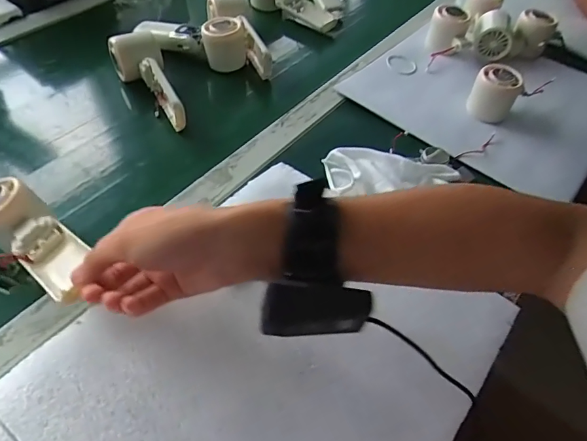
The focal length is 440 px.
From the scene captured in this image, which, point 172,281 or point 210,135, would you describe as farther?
point 210,135

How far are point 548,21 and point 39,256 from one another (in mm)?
779

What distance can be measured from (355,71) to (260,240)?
17.23 inches

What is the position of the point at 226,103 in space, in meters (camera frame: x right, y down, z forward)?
(-0.101, -0.177, 0.668)

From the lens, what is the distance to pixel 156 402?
0.315 m

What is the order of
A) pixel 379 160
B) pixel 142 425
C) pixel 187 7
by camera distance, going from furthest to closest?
pixel 187 7, pixel 379 160, pixel 142 425

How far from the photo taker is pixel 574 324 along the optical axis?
0.847 ft

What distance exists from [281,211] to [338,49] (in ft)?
1.666

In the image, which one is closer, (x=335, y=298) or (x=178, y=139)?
(x=335, y=298)

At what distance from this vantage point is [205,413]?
1.023 ft

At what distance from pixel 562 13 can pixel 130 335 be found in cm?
94.2

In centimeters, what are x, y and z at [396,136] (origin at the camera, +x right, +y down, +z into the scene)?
(13.0, -10.5, 55.1)

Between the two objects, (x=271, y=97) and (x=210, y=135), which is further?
(x=271, y=97)

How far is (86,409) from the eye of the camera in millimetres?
309

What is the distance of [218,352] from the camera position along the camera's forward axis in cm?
33.2

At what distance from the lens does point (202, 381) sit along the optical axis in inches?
12.73

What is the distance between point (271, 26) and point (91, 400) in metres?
0.653

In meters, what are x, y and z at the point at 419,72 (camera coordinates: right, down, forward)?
(0.185, -0.218, 0.648)

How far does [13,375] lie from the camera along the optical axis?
1.049 ft

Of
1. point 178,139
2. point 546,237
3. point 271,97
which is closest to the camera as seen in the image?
point 546,237

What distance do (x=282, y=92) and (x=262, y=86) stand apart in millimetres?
32

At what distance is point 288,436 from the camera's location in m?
0.306

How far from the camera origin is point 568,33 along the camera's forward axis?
82.3cm
